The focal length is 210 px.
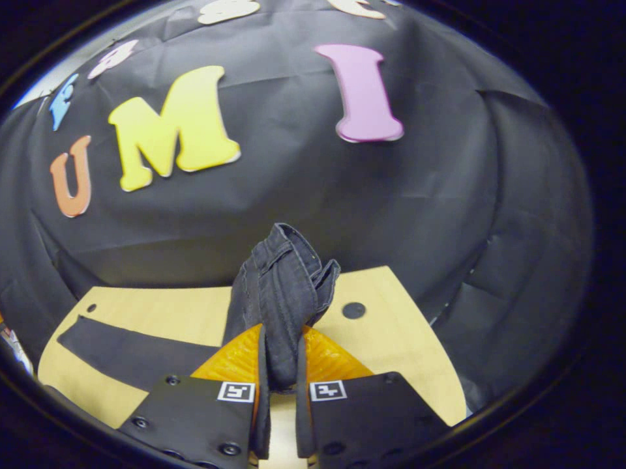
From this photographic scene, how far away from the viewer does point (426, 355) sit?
291mm

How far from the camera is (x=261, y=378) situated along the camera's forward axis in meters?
0.068

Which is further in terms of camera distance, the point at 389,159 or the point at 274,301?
the point at 389,159

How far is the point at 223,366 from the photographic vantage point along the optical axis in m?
0.073

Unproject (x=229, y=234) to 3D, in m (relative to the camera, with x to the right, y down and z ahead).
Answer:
(-0.205, 0.000, 0.483)

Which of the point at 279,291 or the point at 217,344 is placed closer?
the point at 279,291

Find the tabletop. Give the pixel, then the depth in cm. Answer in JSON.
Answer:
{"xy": [353, 310], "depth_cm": 44.6}

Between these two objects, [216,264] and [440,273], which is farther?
[440,273]

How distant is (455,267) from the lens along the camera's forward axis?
0.623m

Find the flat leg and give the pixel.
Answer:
[122,352]

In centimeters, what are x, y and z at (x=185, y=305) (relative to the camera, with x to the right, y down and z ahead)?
(-34.6, 22.7, 46.8)

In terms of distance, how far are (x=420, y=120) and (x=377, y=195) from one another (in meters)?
0.265

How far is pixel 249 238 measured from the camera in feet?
1.631

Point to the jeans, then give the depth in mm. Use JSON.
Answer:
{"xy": [282, 280], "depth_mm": 170}

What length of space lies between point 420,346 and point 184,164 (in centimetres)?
67.6

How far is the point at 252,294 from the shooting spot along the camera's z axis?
167 mm

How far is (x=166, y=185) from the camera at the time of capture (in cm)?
40.8

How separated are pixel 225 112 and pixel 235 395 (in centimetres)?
50.4

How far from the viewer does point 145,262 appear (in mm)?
493

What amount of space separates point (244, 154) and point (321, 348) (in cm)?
42.8
